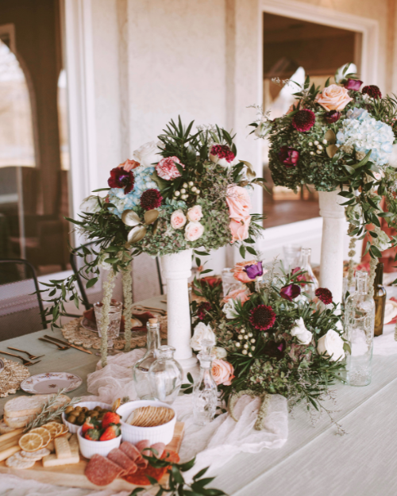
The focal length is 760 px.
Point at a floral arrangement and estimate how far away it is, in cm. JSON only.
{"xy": [163, 211], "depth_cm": 189.9}
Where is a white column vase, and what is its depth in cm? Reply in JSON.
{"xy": [179, 305], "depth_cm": 205.5}
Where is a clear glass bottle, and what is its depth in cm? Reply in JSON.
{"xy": [360, 332], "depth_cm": 204.4}
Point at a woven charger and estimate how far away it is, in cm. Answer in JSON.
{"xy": [95, 340], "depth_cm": 236.6}
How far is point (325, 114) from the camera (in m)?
2.029
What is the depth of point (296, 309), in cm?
198.7
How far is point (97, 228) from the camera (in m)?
1.992
